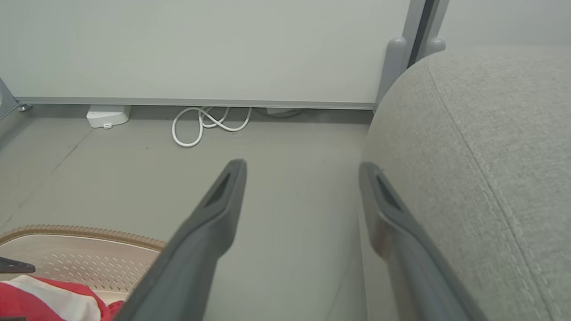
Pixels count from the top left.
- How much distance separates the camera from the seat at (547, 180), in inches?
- Approximately 6 in.
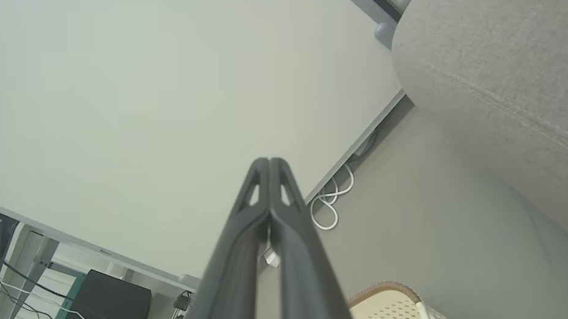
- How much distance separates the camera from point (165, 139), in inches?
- Approximately 30 in.
